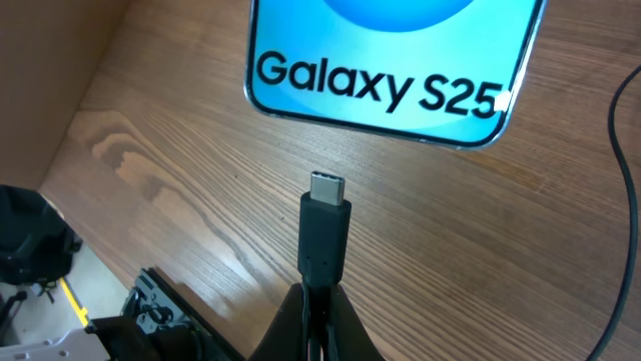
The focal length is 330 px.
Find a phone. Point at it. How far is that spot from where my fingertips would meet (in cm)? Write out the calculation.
Where the fingertips would meet: pixel (316, 299), depth ≈ 9.5 cm
Phone: pixel (397, 68), depth ≈ 8.0 cm
Ahead = object depth - fingertip depth = 8.0 - 9.5 = -1.5 cm
Right of the fingertips ≈ 2.0 cm
Down from the fingertips ≈ -6.2 cm
Straight-line distance = √(ahead² + right² + down²) = √((-1.5)² + 2.0² + (-6.2)²) = 6.7 cm
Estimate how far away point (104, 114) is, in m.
0.651
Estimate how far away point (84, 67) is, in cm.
66.6
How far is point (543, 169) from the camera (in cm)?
32.7
